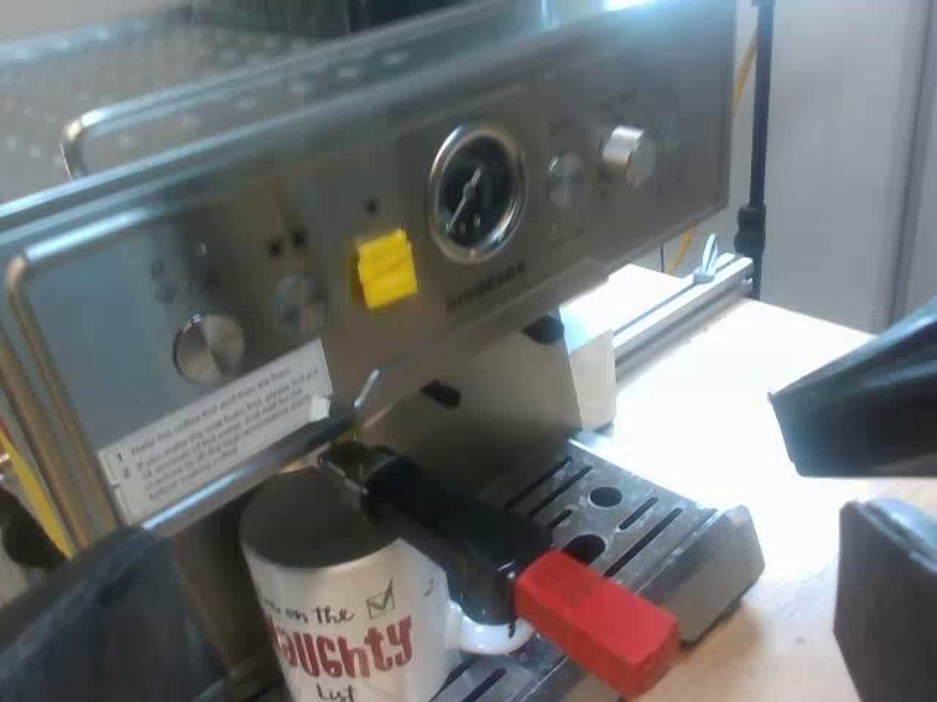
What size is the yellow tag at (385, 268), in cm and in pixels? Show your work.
Actual span ≈ 2.2 cm
Edge pixels: (377, 235), (395, 303)
Apparent span = √((395 - 377)² + (303 - 235)²) = 70 px
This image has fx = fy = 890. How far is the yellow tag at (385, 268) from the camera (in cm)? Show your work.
Distance from the camera = focal length × actual span / apparent span = 890 × 2.2 / 70 = 28.0 cm
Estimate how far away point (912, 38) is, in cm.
114.0
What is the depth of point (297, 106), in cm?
24.4
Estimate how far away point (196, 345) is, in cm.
23.5
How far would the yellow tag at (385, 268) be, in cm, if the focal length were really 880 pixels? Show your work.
Distance from the camera = focal length × actual span / apparent span = 880 × 2.2 / 70 = 27.7 cm
